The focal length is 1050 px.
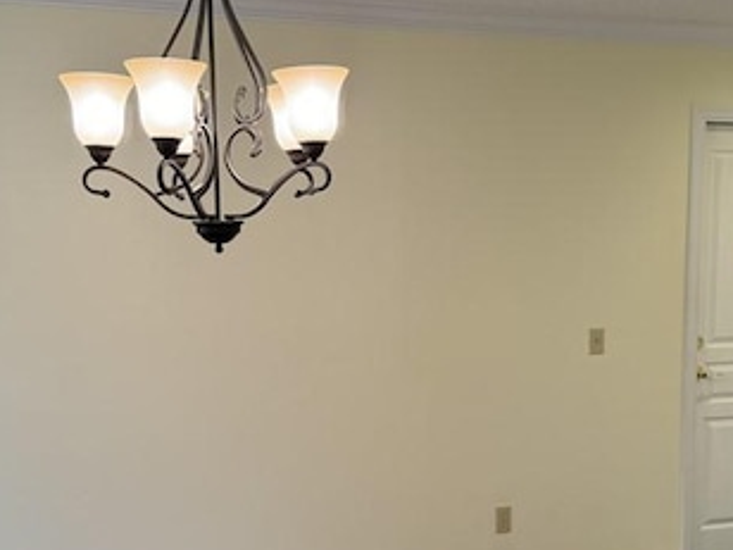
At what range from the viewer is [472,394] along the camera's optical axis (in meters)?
4.29

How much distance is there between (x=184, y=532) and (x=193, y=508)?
0.10m

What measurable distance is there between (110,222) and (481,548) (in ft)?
6.55

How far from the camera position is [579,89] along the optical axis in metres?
4.41

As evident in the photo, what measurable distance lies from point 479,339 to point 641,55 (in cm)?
137

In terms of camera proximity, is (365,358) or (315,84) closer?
(315,84)

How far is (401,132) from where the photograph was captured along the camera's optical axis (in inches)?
164

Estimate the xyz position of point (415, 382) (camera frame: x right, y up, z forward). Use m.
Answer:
(0.20, -0.43, 4.20)

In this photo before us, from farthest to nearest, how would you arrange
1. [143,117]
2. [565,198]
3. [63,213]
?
1. [565,198]
2. [63,213]
3. [143,117]

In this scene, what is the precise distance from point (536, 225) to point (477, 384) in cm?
70

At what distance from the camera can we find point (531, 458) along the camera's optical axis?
439 cm

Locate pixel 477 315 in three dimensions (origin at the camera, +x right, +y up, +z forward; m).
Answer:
(0.45, -0.17, 4.29)

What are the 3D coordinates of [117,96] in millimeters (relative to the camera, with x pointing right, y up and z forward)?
(-564, 402, 2436)

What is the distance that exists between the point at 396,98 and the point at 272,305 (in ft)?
3.08

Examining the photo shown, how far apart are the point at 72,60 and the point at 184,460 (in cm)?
148

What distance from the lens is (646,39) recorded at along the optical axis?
447cm

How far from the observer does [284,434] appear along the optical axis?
13.2ft

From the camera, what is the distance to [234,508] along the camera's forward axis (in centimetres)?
397

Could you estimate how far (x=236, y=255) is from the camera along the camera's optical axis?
394cm

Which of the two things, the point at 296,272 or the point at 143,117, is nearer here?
the point at 143,117

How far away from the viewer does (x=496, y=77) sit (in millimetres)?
4282

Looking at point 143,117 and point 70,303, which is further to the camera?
point 70,303

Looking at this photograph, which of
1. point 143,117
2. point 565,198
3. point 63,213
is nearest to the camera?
point 143,117
